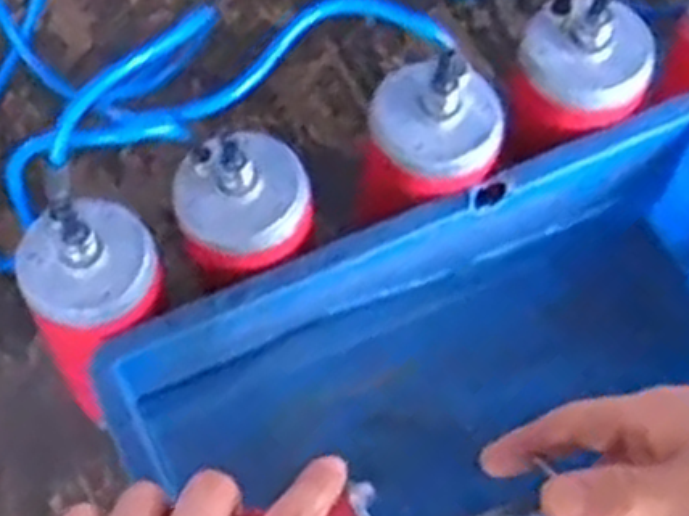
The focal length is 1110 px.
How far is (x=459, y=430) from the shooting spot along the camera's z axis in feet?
2.252

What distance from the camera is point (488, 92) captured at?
648 mm

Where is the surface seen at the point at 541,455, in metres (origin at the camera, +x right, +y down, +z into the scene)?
(0.090, 0.092, 0.509)

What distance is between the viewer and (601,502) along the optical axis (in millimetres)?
451

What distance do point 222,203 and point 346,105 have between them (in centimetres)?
26.8

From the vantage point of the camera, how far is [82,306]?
1.919ft

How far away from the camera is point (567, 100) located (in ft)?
2.189

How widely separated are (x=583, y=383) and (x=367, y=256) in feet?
0.629

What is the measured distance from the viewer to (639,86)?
0.649 meters

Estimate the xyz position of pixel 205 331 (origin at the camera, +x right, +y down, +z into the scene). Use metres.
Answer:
(-0.077, 0.041, 0.600)

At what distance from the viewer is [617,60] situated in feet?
2.131

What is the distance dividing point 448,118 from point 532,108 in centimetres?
7.2

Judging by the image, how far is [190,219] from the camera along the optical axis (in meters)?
0.612

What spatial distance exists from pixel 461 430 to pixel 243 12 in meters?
0.380

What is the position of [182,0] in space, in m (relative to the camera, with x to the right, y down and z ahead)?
(-0.128, -0.199, 0.888)

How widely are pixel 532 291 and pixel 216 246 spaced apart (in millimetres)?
221

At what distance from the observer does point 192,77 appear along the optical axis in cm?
84.5

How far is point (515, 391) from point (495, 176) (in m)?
0.144
